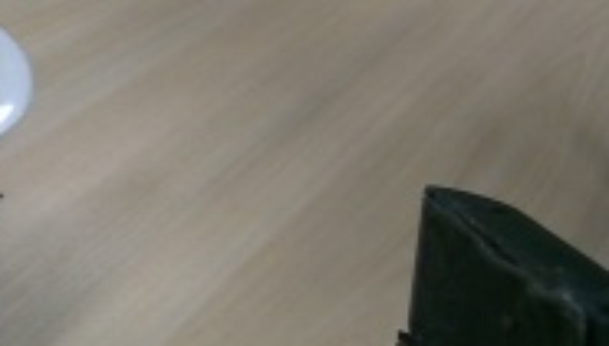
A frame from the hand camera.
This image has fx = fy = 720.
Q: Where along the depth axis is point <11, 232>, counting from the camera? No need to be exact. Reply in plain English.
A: That's 21 cm.
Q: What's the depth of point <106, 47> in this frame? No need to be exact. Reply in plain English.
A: It's roughly 27 cm from the lens.
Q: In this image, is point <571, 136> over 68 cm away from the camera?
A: No
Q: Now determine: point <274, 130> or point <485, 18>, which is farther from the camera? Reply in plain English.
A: The more distant is point <485, 18>.
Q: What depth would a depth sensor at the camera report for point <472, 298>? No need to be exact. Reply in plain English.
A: It's 9 cm away.
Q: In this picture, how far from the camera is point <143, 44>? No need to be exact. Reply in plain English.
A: Estimated at 28 cm.
